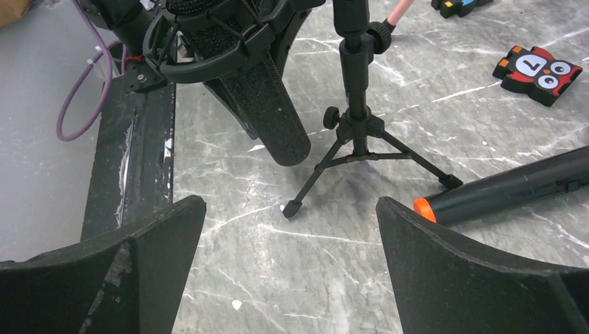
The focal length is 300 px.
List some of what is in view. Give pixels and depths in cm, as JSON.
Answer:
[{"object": "black base rail", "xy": [128, 153], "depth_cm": 41.2}, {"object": "tripod", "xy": [358, 125], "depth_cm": 26.1}]

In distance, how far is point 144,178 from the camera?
0.389 m

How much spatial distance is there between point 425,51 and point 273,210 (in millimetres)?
281

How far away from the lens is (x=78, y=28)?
1.939ft

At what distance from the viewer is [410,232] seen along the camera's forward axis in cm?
10.5

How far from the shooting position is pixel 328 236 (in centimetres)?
30.9

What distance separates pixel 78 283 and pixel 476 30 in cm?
47.0

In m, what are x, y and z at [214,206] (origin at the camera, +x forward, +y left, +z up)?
(0.352, 0.099, -0.047)

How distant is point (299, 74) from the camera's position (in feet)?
1.366

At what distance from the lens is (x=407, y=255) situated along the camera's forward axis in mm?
108

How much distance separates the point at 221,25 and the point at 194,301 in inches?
10.44

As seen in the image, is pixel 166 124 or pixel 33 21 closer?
pixel 166 124

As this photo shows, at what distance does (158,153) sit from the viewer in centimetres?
40.5

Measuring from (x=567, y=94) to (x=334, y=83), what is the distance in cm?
25.8

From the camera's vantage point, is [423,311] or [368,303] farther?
[368,303]

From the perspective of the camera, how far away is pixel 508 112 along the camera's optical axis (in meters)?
0.328

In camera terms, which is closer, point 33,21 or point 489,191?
point 489,191

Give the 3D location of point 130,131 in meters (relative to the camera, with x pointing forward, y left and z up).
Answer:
(0.430, 0.243, 0.050)
